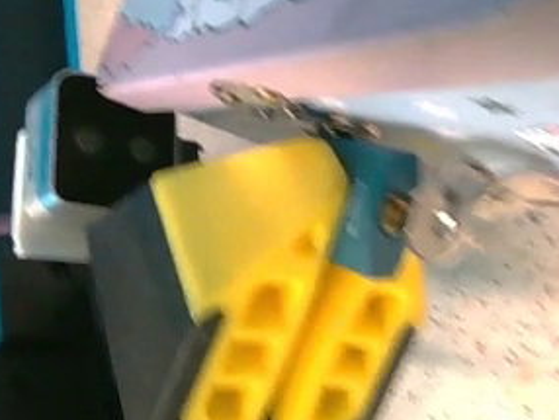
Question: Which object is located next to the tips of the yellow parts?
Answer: A small teal object with a brass-coloured circular detail is next to the tips of the yellow parts.

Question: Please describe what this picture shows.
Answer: The picture shows a blurry close view of yellow gripper jaws at a small teal object with metal pieces attached, beside a pink and lilac item and a pale speckled surface.

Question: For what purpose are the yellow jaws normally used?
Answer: Gripping and holding objects

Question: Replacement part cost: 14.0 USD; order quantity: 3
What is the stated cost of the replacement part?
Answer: 14.0 USD

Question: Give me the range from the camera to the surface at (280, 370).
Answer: ~0.167 metres

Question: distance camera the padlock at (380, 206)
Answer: ~0.145 metres

